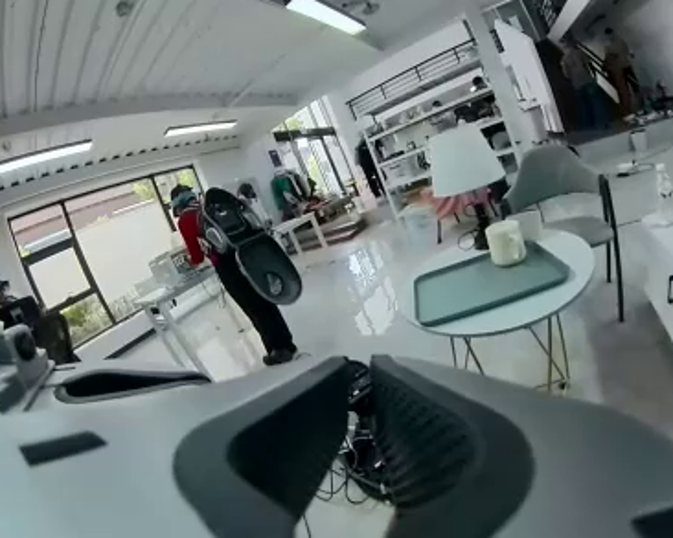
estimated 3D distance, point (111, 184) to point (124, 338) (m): 2.47
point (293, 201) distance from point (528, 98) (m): 5.27
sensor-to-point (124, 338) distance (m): 3.84
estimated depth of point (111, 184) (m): 3.76
